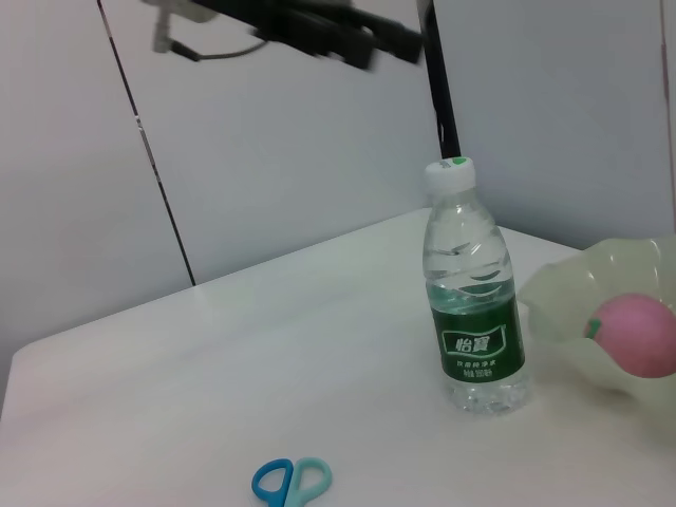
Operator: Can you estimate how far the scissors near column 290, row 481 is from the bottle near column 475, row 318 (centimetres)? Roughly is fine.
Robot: Approx. 16cm
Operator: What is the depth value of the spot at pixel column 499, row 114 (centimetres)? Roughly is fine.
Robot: Approx. 80cm
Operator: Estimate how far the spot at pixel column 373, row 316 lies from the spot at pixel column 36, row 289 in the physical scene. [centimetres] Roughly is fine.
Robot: Approx. 43cm
